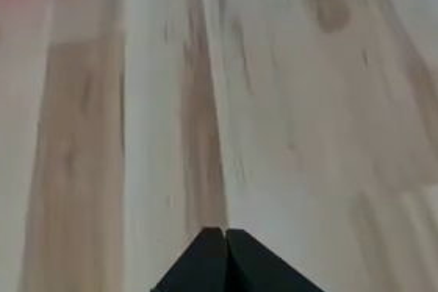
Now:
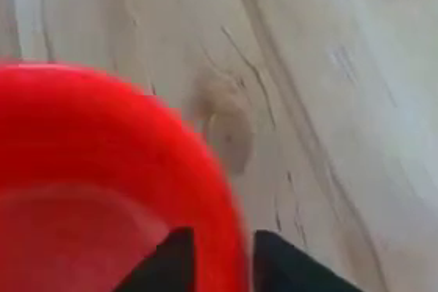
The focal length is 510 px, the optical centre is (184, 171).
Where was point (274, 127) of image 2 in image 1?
[368, 5]
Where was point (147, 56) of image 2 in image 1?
out of view
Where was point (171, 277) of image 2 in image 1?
on the gripper
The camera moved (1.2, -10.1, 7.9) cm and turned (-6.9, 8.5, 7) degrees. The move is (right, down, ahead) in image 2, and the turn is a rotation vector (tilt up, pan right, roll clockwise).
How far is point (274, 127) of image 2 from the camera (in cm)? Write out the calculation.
Same point in image 1: (368, 5)
Lens distortion: small
Without the rotation = (368, 5) rotated by (6.9, -8.5, -7) degrees = (268, -75)
Disparity in y = -75 - 127 = -202 px
Pixels from centre = -75 - 171 = -246 px
Depth = (focal length * move down - pixels from centre * move ahead) / disparity = (510 * (-10.1) - (-246) * 7.9) / (-202) = (-5151 - (-1943.4)) / (-202) = -3207.6 / (-202) = 15.9 cm
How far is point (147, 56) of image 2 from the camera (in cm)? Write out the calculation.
Same point in image 1: out of view, so can't triangulate
Depth by eye ~ 17.0 cm
